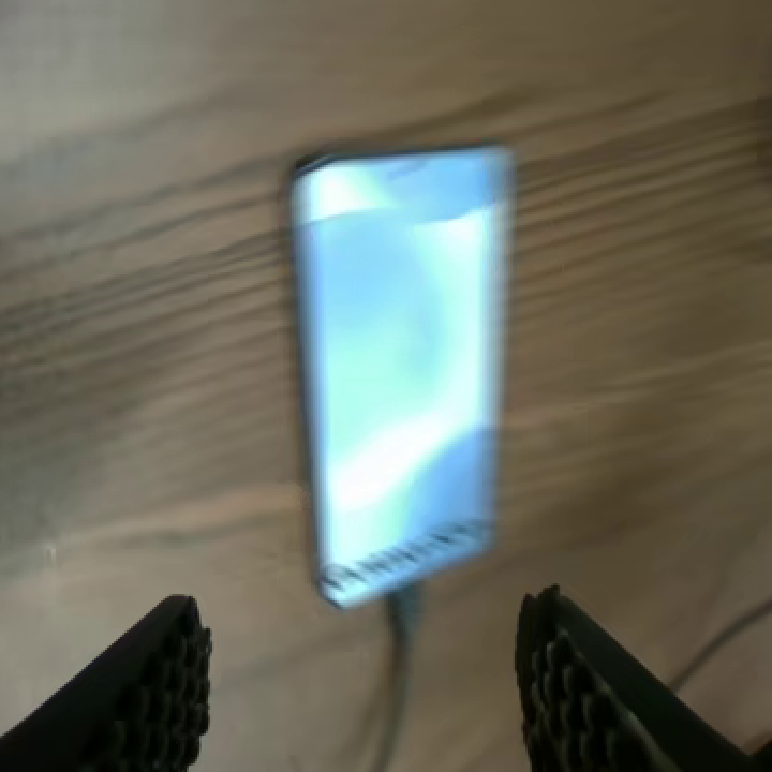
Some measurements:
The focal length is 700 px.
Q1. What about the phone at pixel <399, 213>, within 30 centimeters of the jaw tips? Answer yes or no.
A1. yes

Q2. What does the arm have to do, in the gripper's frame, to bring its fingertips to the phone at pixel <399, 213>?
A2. 1.6 centimeters right, 2.7 centimeters up and 13.8 centimeters forward

